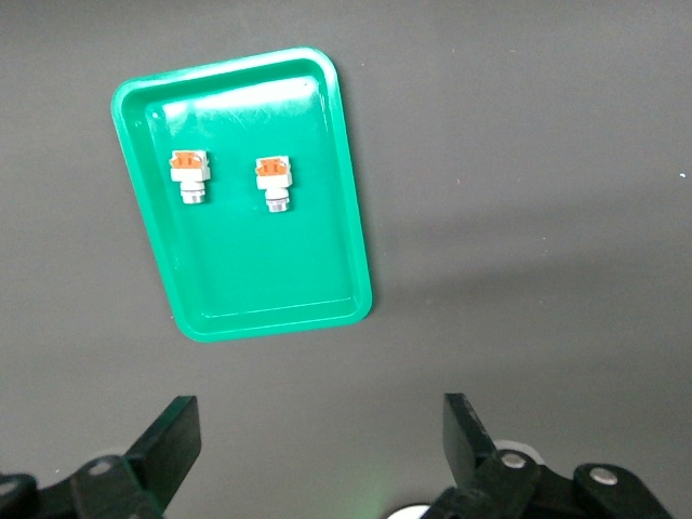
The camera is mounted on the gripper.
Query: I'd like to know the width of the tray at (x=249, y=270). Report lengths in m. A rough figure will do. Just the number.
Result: 0.26
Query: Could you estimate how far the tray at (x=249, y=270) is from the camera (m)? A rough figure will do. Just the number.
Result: 0.56
